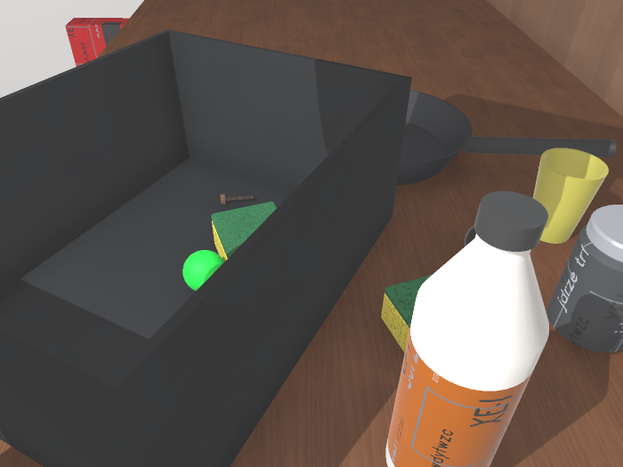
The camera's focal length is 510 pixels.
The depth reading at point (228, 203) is 0.617 meters.
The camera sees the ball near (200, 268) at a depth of 0.472 meters.
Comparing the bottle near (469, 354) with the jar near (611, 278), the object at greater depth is the jar.
